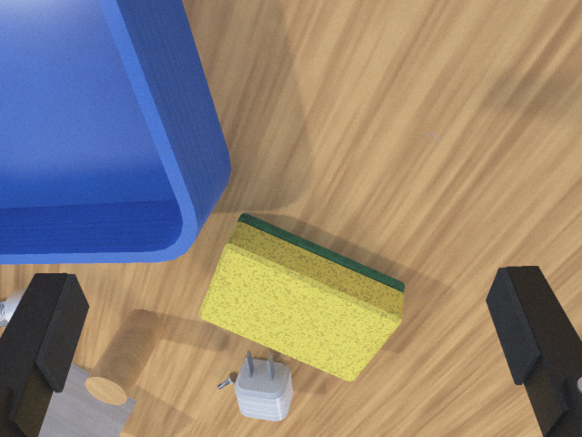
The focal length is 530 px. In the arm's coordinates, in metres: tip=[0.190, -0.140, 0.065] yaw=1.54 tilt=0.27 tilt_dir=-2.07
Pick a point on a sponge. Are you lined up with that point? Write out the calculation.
Sponge: at (302, 299)
Spot straight below the gripper: (344, 114)
Error right in the image ≈ -0.010 m
Error up in the image ≈ -0.081 m
Image right, in the arm's axes = (cos(yaw), sin(yaw)) = (cos(1.54), sin(1.54)) = (0.031, 1.000)
Image up, in the arm's axes = (-sin(yaw), cos(yaw)) = (-1.000, 0.031)
Move = error right × image right + error up × image up = -0.010 × (0.031, 1.000) + (-0.081) × (-1.000, 0.031) = (0.081, -0.013) m
Target = tip + move = (0.190, -0.140) + (0.081, -0.013) = (0.271, -0.153) m
Distance to move = √(0.081² + (-0.013)²) = 0.082 m
Lined up (within 0.02 m)? 0.082 ≥ 0.02, so no
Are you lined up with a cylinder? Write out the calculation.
Cylinder: at (125, 357)
Spot straight below the gripper: (344, 114)
Error right in the image ≈ -0.108 m
Error up in the image ≈ -0.141 m
Image right, in the arm's axes = (cos(yaw), sin(yaw)) = (cos(1.54), sin(1.54)) = (0.031, 1.000)
Image up, in the arm's axes = (-sin(yaw), cos(yaw)) = (-1.000, 0.031)
Move = error right × image right + error up × image up = -0.108 × (0.031, 1.000) + (-0.141) × (-1.000, 0.031) = (0.138, -0.112) m
Target = tip + move = (0.190, -0.140) + (0.138, -0.112) = (0.328, -0.252) m
Distance to move = √(0.138² + (-0.112)²) = 0.178 m
Lined up (within 0.02 m)? 0.178 ≥ 0.02, so no
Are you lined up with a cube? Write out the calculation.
Cube: at (83, 411)
Spot straight below the gripper: (344, 114)
Error right in the image ≈ -0.161 m
Error up in the image ≈ -0.224 m
Image right, in the arm's axes = (cos(yaw), sin(yaw)) = (cos(1.54), sin(1.54)) = (0.031, 1.000)
Image up, in the arm's axes = (-sin(yaw), cos(yaw)) = (-1.000, 0.031)
Move = error right × image right + error up × image up = -0.161 × (0.031, 1.000) + (-0.224) × (-1.000, 0.031) = (0.219, -0.168) m
Target = tip + move = (0.190, -0.140) + (0.219, -0.168) = (0.409, -0.308) m
Distance to move = √(0.219² + (-0.168)²) = 0.276 m
Lined up (within 0.02 m)? 0.276 ≥ 0.02, so no
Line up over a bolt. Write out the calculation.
Bolt: at (229, 381)
Spot straight below the gripper: (344, 114)
Error right in the image ≈ -0.060 m
Error up in the image ≈ -0.184 m
Image right, in the arm's axes = (cos(yaw), sin(yaw)) = (cos(1.54), sin(1.54)) = (0.031, 1.000)
Image up, in the arm's axes = (-sin(yaw), cos(yaw)) = (-1.000, 0.031)
Move = error right × image right + error up × image up = -0.060 × (0.031, 1.000) + (-0.184) × (-1.000, 0.031) = (0.182, -0.066) m
Target = tip + move = (0.190, -0.140) + (0.182, -0.066) = (0.372, -0.206) m
Distance to move = √(0.182² + (-0.066)²) = 0.194 m
Lined up already (within 0.02 m)? 0.194 ≥ 0.02, so no
